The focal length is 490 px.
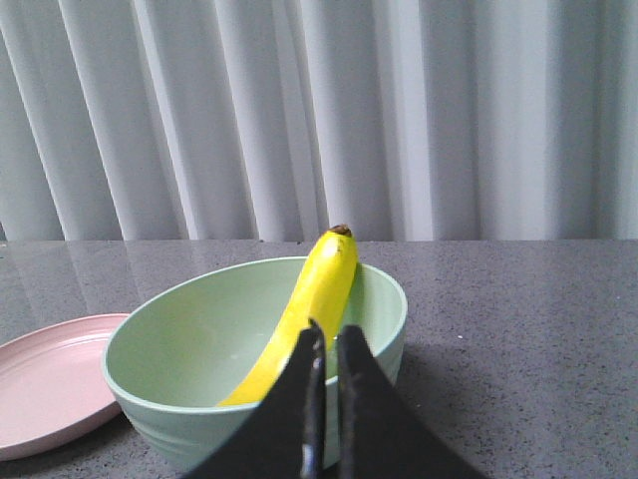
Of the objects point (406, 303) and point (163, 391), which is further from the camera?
point (163, 391)

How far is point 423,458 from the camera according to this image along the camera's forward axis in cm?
6.4

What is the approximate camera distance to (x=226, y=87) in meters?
0.77

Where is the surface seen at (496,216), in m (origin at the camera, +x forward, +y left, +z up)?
(0.691, -0.245, 0.018)

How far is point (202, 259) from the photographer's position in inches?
29.54

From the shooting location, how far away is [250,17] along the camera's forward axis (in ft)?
2.31

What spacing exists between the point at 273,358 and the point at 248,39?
522 millimetres

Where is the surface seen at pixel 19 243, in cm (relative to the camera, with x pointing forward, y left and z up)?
(99.0, 61.0, -3.0)

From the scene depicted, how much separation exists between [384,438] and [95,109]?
0.90 metres

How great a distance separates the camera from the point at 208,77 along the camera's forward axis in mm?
769

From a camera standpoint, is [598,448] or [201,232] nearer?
[598,448]

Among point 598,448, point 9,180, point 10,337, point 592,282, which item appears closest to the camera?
point 598,448

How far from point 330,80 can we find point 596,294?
16.74 inches

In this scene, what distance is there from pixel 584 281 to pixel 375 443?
1.712 feet

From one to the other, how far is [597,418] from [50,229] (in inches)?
39.67

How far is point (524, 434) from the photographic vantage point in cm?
32.4

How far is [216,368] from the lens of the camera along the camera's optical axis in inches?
15.32

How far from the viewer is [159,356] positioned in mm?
360

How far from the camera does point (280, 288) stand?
16.47 inches

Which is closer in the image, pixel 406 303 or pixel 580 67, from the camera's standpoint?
pixel 406 303

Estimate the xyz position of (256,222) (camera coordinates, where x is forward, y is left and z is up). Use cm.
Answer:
(83.9, 11.4, 1.2)

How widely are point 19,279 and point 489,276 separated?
69.6 cm

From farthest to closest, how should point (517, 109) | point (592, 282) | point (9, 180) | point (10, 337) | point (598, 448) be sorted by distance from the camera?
1. point (9, 180)
2. point (517, 109)
3. point (10, 337)
4. point (592, 282)
5. point (598, 448)
